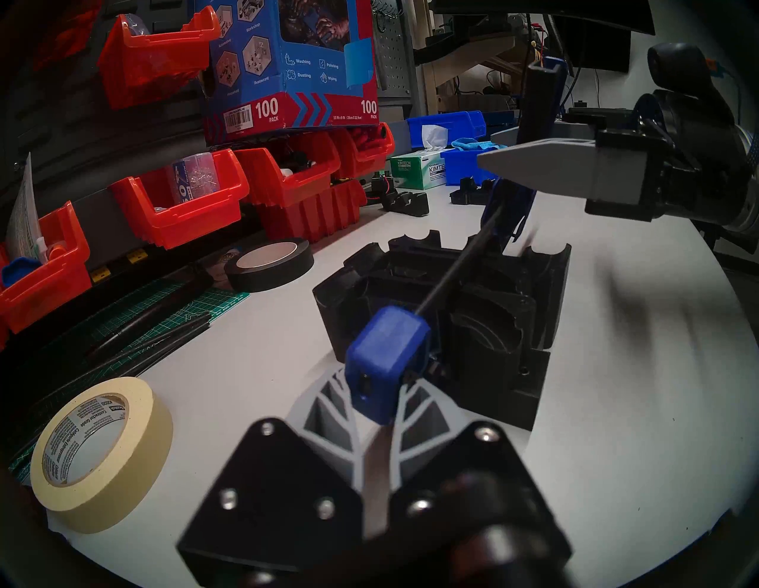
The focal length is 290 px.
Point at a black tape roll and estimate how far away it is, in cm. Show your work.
Position in the image: (267, 266)
Opposite edges: (228, 277), (312, 254)
Size in pixels = √((312 − 228)² + (277 − 254)²) = 87 px
Physical size ≈ 10.3 cm
Distance from the camera = focal length × physical size ÷ size in pixels = 290 × 10.3 ÷ 87 = 34.3 cm
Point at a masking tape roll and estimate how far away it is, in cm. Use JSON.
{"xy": [122, 452], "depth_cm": 12.5}
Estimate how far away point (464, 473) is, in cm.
6.3
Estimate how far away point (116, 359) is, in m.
0.226
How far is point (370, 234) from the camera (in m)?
0.441
